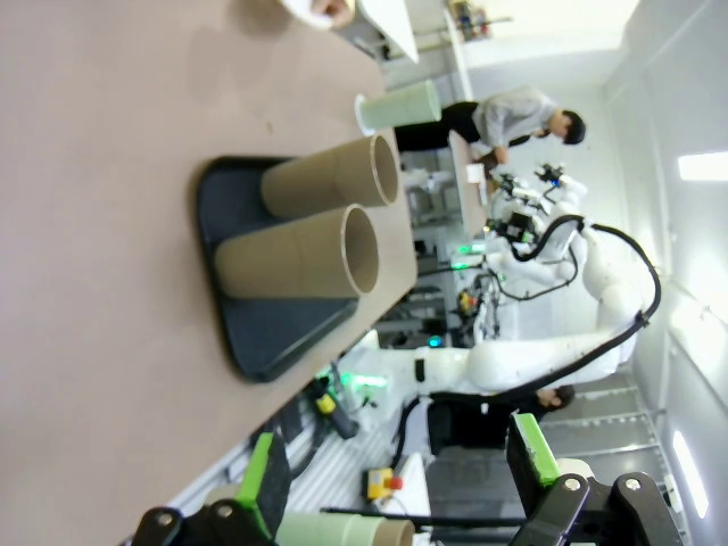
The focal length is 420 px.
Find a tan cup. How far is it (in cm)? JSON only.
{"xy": [357, 171], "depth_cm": 43.5}
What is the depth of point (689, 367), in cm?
295.3
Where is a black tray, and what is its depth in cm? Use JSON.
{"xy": [269, 332], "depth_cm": 49.5}
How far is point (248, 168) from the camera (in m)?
0.48
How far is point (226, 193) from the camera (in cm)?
44.7
